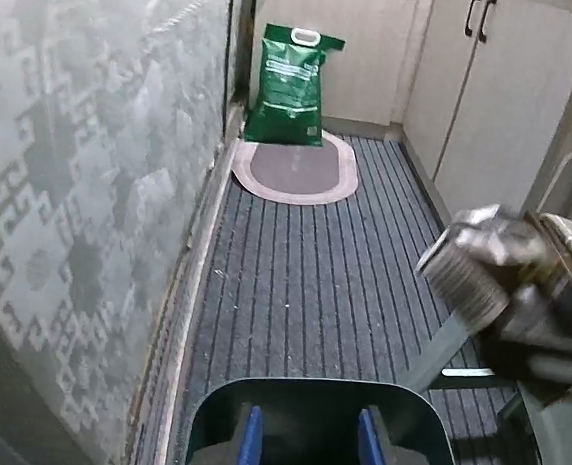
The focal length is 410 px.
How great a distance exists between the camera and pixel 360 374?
0.677 metres

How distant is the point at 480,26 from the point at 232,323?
0.929m

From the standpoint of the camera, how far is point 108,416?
349 mm

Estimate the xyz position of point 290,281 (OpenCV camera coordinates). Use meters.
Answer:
(0.009, 0.104, 0.852)

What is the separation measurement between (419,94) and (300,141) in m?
0.457

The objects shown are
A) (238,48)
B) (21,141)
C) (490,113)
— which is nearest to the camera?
(21,141)

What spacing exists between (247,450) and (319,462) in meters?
0.392

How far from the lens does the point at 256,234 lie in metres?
0.973

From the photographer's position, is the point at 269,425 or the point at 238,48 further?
the point at 238,48

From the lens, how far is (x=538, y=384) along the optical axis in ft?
0.364

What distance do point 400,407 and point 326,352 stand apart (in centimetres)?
37.4

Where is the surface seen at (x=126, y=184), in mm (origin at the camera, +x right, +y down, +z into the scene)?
(-166, -56, 401)

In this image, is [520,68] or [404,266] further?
[404,266]

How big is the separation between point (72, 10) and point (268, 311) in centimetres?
64.8

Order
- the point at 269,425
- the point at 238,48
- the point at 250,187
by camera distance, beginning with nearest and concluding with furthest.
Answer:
the point at 269,425 < the point at 250,187 < the point at 238,48

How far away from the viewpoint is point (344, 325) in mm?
764

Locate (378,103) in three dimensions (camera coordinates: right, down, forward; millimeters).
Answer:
(339, -501, 1461)

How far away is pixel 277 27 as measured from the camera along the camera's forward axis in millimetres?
1265

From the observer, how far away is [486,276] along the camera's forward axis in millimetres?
124

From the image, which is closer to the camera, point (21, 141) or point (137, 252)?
point (21, 141)

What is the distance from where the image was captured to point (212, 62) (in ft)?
2.568

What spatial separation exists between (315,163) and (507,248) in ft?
3.955

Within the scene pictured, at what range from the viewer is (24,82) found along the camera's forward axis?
0.194 meters
